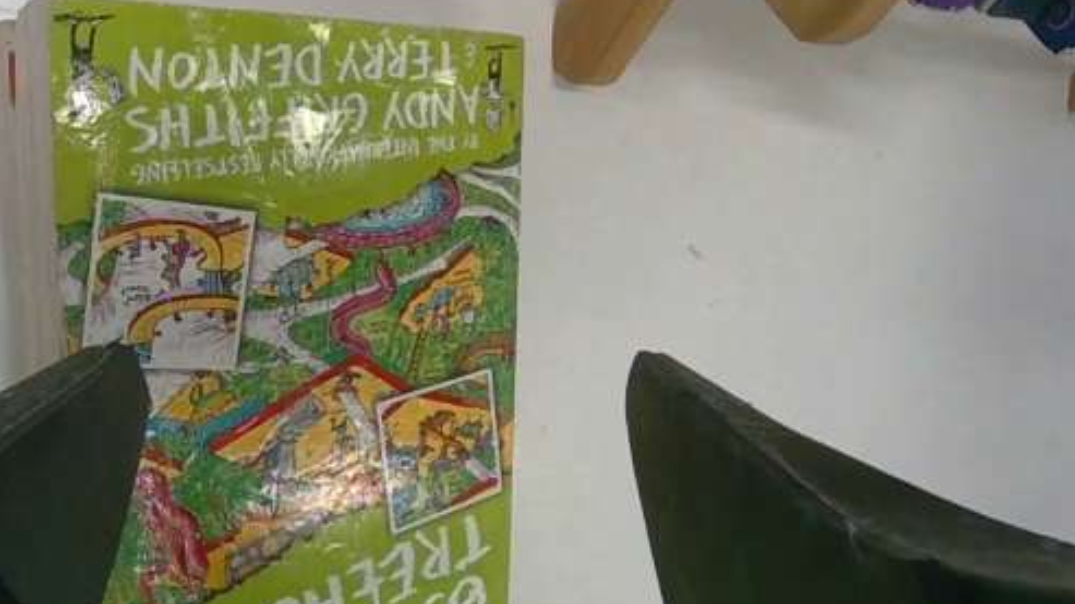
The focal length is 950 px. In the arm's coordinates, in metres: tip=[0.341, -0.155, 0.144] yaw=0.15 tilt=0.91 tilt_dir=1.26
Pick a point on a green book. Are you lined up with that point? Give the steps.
Green book: pixel (260, 195)
Spot straight below the gripper: (219, 300)
Error right in the picture ≈ 0.011 m
Error up in the picture ≈ 0.025 m
Picture right, in the arm's axes = (cos(yaw), sin(yaw)) = (cos(0.15), sin(0.15)) = (0.989, 0.149)
Picture up, in the arm's axes = (-sin(yaw), cos(yaw)) = (-0.149, 0.989)
Move = error right × picture right + error up × picture up = 0.011 × (0.989, 0.149) + 0.025 × (-0.149, 0.989) = (0.007, 0.026) m
New position = tip + move = (0.341, -0.155) + (0.007, 0.026) = (0.348, -0.129) m
Distance to move = √(0.007² + 0.026²) = 0.027 m
Lined up (within 0.02 m)? 0.027 ≥ 0.02, so no
